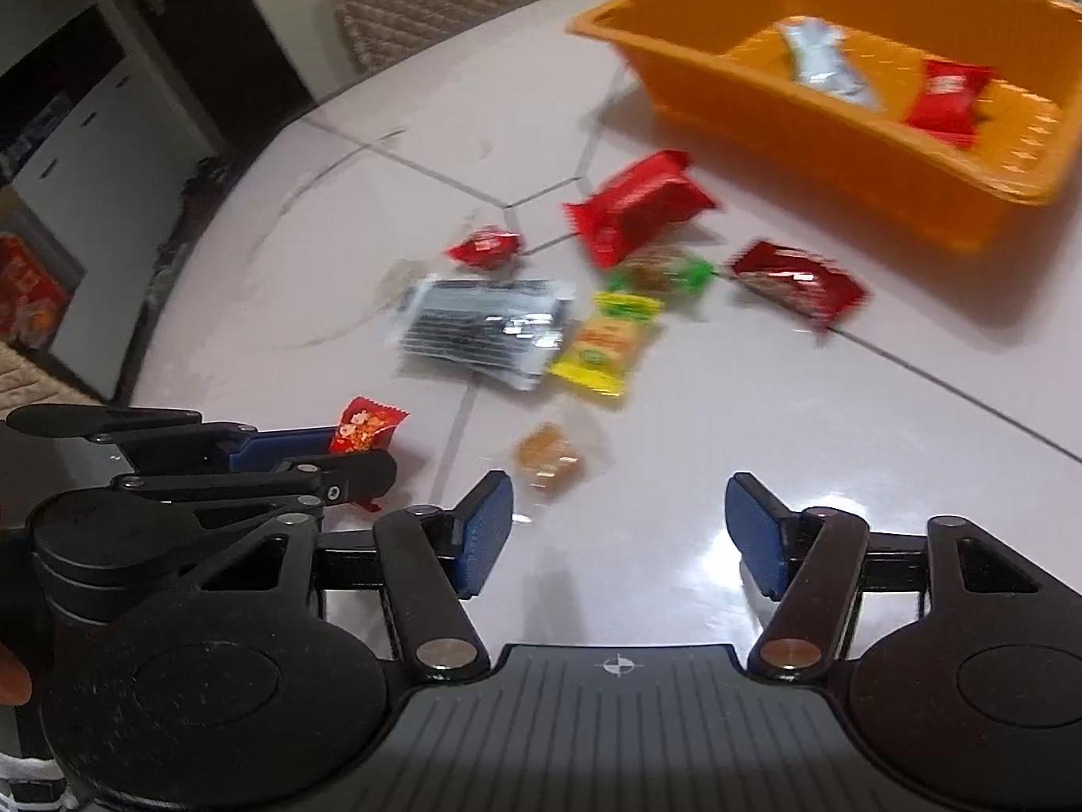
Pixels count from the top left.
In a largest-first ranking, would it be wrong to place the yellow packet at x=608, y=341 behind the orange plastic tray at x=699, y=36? No
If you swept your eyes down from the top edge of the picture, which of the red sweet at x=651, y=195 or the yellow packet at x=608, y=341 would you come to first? The red sweet
